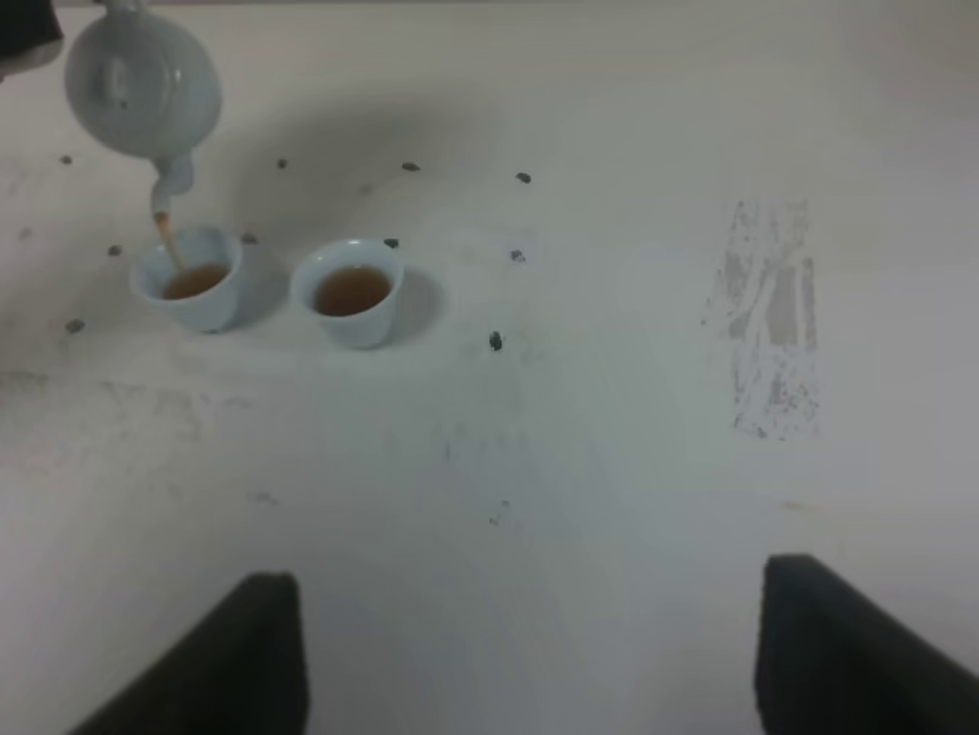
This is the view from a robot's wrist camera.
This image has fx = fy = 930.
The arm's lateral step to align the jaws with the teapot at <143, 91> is 15 cm left.
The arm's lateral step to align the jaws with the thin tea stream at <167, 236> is 16 cm left.
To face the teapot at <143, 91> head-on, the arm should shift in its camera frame up.
